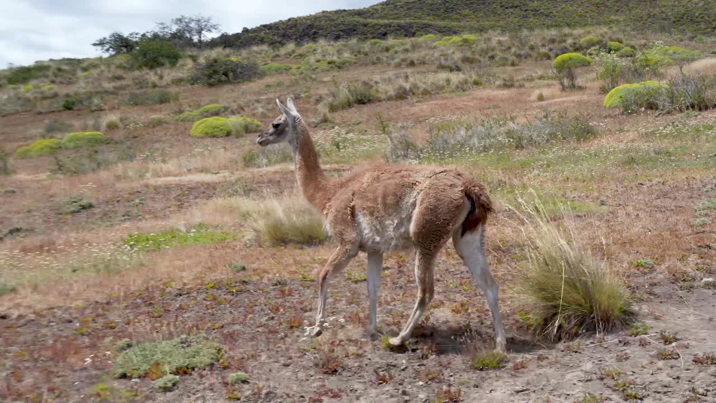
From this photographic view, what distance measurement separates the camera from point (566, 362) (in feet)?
17.6

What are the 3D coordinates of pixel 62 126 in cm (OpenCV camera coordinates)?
(-1309, -334, 2841)

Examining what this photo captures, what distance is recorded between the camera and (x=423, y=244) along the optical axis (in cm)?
568

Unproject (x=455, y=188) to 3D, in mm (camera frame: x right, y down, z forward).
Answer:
(865, -112, 5676)

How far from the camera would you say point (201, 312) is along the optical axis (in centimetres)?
741

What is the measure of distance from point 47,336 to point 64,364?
104cm

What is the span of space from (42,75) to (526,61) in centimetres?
3821

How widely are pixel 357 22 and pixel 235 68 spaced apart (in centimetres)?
3189

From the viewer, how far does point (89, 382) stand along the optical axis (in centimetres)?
566

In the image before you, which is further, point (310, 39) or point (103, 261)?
point (310, 39)

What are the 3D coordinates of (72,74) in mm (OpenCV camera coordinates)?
(-23402, -10449, 52562)

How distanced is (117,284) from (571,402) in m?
6.24

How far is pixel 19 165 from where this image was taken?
69.8 feet

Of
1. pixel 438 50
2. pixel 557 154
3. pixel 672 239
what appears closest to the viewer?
pixel 672 239

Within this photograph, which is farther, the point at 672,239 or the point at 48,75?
the point at 48,75

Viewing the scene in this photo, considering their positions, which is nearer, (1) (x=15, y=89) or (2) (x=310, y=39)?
(1) (x=15, y=89)

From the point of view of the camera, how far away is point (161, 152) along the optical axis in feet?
71.6

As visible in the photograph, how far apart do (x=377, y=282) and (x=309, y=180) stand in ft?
4.61

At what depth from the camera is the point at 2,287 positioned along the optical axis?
8.42 metres

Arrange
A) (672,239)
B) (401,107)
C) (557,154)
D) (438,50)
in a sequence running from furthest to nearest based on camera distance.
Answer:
(438,50), (401,107), (557,154), (672,239)

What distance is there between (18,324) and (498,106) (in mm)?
20215

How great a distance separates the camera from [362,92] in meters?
28.7

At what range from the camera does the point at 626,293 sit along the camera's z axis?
607 cm
